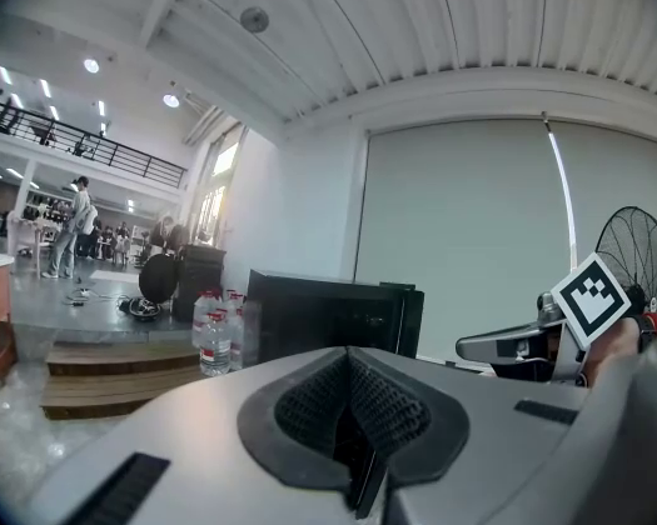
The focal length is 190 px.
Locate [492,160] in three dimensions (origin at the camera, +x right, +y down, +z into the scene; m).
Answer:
(1.437, -0.912, 1.196)

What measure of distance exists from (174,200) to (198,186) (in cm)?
90.5

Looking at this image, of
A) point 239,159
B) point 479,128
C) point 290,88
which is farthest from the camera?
point 239,159

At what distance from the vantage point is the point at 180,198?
532.1 centimetres

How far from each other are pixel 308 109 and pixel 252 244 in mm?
1967

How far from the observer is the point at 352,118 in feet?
6.04

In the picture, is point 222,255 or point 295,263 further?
point 222,255

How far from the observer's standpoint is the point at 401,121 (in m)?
1.66

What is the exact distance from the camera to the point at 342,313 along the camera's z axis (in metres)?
0.48

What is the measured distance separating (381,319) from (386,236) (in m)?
1.30

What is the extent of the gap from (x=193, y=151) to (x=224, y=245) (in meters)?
5.64

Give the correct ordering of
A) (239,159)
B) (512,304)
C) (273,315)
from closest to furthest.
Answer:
(273,315) → (512,304) → (239,159)

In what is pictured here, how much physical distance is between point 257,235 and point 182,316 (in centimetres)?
138.6

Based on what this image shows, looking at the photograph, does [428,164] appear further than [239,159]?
No

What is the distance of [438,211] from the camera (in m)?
1.46

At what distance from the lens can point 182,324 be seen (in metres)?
1.93

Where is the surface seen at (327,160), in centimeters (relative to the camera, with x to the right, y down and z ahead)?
(-2.8, -112.4, 193.1)

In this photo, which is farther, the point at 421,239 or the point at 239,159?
the point at 239,159

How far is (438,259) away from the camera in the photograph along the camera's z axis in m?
1.44

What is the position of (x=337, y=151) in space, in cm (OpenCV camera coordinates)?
(7.9, -120.4, 187.3)

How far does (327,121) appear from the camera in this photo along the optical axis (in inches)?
79.28

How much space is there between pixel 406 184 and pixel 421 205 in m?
0.27

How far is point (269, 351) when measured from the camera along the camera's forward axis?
0.38m
